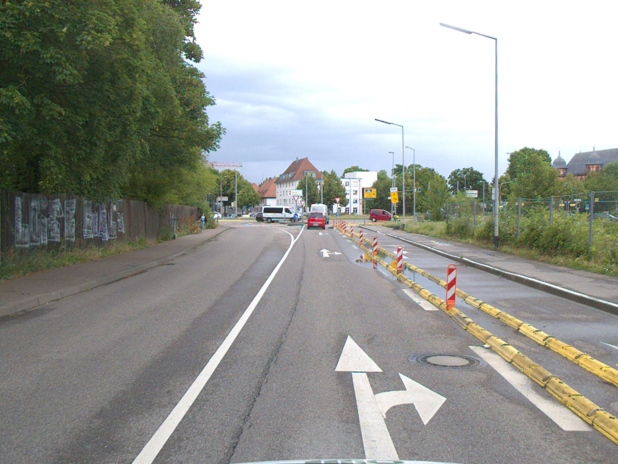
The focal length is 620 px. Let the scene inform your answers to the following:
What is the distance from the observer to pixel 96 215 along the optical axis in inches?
871

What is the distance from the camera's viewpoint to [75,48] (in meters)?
11.2

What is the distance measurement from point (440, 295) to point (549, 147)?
3398 centimetres

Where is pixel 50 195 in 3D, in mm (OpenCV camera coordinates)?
(-7555, -1010, 18372)

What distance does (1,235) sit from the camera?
14.2m

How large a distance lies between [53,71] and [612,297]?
1127 cm

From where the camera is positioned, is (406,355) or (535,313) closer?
(406,355)

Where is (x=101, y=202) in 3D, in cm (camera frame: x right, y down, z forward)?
(-749, -102, 2265)

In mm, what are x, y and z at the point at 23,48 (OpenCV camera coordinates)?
(-5150, -3140, 11328)

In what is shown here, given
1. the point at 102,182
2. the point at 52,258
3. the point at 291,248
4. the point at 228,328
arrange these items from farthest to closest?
1. the point at 291,248
2. the point at 102,182
3. the point at 52,258
4. the point at 228,328

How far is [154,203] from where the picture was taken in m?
32.2

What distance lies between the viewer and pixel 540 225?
2213cm

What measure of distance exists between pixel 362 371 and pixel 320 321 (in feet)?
8.80

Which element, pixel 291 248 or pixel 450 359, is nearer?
pixel 450 359

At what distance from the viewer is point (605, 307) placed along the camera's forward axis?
33.8 ft

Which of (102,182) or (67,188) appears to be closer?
(67,188)

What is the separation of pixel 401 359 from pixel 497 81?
2156cm

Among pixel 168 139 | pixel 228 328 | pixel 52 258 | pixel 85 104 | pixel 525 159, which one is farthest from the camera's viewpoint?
pixel 525 159

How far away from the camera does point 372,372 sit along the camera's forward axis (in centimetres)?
583

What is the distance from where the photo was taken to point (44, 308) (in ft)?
33.3

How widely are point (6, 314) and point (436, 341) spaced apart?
6.38 m

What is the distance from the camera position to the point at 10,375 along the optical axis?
19.3ft

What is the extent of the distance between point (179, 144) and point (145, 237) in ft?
18.9
